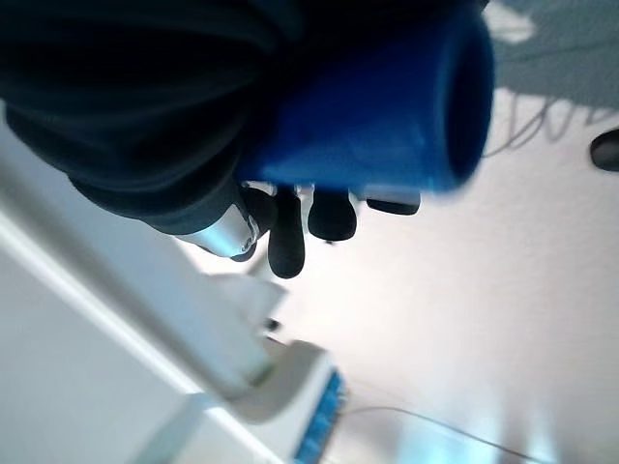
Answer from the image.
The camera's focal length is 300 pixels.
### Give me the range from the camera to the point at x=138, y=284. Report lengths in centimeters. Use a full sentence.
The point at x=138, y=284 sits 19.1 cm from the camera.

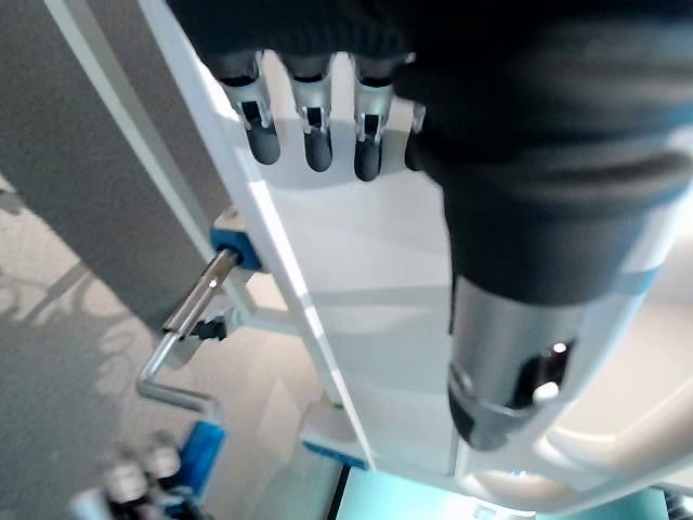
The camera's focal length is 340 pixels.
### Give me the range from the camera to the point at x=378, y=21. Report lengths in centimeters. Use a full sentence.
The point at x=378, y=21 sits 5.7 cm from the camera.

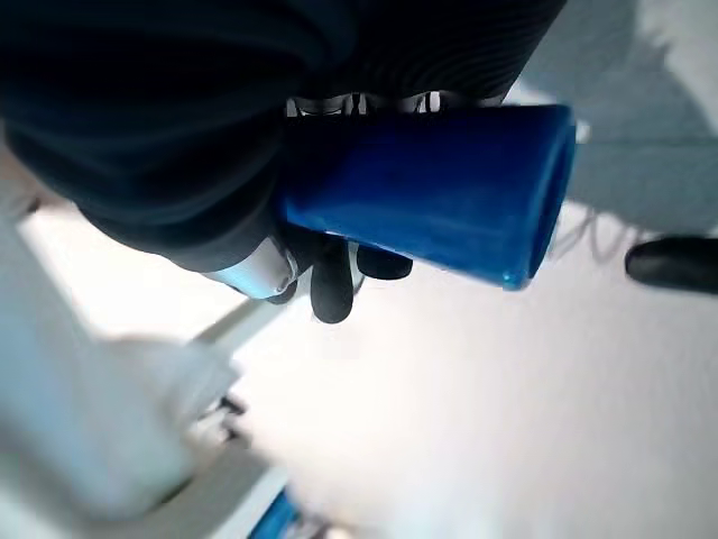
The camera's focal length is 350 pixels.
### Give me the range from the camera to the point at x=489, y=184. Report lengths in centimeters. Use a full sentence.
The point at x=489, y=184 sits 7.4 cm from the camera.

